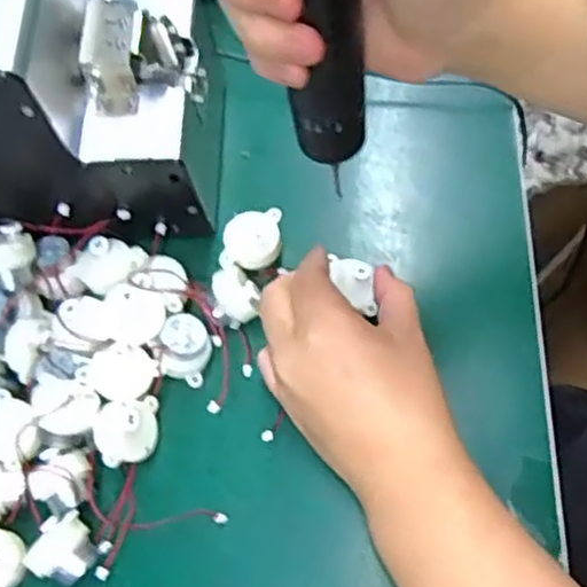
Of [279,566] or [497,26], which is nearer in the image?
[497,26]

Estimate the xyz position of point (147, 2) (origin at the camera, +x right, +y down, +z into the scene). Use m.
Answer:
(-0.080, -0.163, 0.451)

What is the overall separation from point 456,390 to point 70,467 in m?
0.245

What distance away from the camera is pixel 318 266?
39.2 cm

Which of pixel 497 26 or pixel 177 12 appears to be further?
pixel 177 12

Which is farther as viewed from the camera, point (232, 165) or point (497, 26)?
point (232, 165)

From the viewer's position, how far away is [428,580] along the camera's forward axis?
317 millimetres

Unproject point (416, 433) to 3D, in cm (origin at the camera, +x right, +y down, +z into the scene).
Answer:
(5.9, 6.7, 33.9)

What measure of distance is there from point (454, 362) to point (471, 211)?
0.109 meters

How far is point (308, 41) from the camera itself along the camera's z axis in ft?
0.940

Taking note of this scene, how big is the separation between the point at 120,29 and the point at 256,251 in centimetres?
13.4

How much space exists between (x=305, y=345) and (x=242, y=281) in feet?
0.280

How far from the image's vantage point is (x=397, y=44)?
12.18 inches

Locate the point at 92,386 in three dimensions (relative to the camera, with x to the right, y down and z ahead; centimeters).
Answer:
(-10.3, 5.1, 40.0)

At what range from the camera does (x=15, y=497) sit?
396 mm

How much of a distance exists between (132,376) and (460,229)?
0.248m

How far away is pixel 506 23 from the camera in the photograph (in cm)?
29.0

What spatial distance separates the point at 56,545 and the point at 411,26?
294mm

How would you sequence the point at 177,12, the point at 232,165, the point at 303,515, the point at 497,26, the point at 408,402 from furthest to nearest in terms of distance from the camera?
1. the point at 232,165
2. the point at 177,12
3. the point at 303,515
4. the point at 408,402
5. the point at 497,26

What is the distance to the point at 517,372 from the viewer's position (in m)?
0.491

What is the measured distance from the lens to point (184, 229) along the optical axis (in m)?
0.464

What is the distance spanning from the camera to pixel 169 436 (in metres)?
0.416

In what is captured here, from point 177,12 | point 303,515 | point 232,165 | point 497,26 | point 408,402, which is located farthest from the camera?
point 232,165
